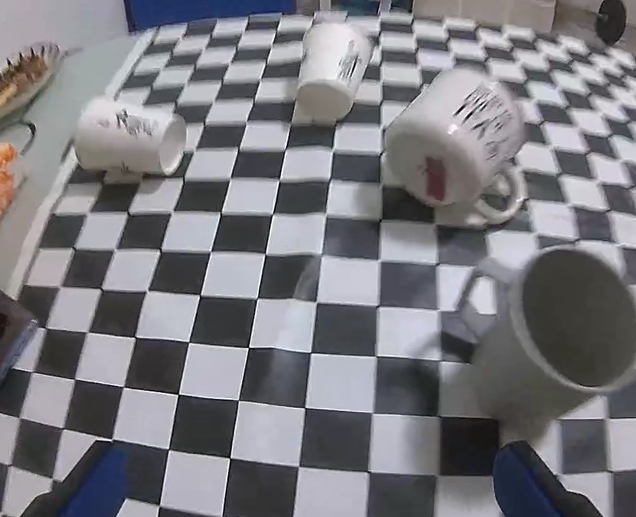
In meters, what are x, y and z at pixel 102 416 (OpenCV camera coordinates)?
(-0.156, 0.111, 0.290)

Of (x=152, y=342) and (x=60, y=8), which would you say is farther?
(x=60, y=8)

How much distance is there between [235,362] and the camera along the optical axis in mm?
310

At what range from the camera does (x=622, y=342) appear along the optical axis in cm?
21.4

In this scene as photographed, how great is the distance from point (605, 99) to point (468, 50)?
187mm

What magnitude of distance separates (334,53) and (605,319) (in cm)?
33.2

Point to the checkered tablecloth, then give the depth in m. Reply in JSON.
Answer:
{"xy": [231, 328], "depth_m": 0.325}

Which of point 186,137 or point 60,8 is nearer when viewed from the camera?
point 186,137

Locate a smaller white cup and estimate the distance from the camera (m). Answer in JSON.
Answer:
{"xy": [131, 135], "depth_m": 0.373}

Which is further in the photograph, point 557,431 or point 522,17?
point 522,17

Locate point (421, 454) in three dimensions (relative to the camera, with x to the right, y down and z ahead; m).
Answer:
(0.068, 0.124, 0.270)

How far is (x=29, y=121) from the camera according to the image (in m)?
0.508

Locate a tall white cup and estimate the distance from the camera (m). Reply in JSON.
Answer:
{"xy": [331, 68], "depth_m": 0.406}

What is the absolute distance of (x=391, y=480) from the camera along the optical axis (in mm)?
261

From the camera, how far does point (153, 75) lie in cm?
51.9

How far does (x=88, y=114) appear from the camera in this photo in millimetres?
373

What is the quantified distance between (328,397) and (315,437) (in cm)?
2.9

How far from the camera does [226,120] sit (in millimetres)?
454

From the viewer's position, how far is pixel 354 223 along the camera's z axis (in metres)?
0.372

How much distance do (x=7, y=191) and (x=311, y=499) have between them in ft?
1.408
